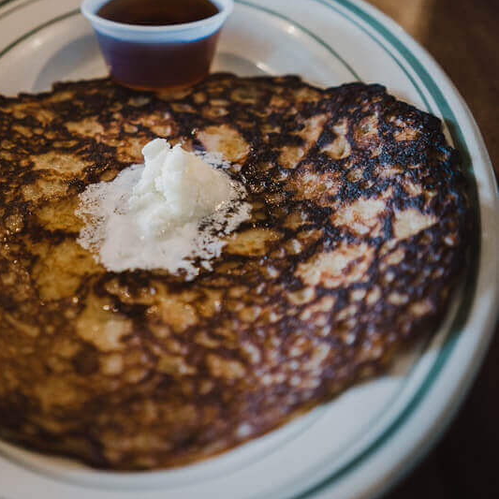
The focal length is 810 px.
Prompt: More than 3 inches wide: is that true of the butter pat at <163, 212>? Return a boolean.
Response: false

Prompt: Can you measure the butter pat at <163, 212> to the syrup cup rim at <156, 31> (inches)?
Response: 3.5 inches

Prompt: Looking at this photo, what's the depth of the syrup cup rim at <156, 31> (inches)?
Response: 13.3 inches

